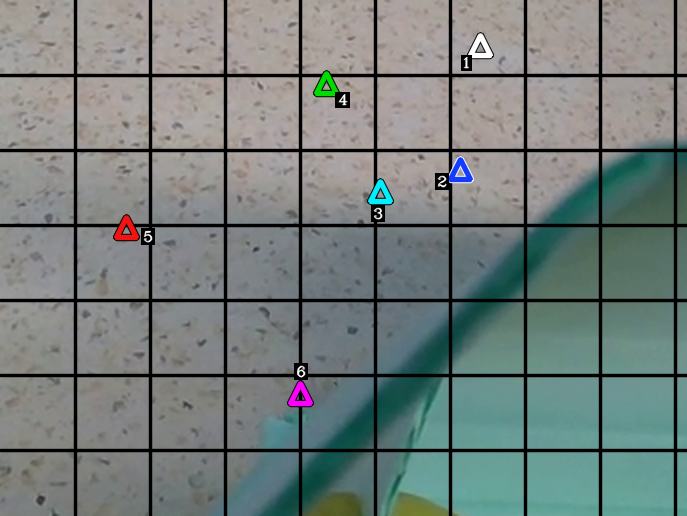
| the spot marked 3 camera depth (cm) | 26 |
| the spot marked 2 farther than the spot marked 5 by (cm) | 4 |
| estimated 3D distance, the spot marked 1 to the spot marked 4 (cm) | 7 |
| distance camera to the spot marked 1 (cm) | 32 |
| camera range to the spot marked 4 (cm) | 29 |
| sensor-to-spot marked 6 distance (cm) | 21 |
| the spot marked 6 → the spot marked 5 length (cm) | 7 |
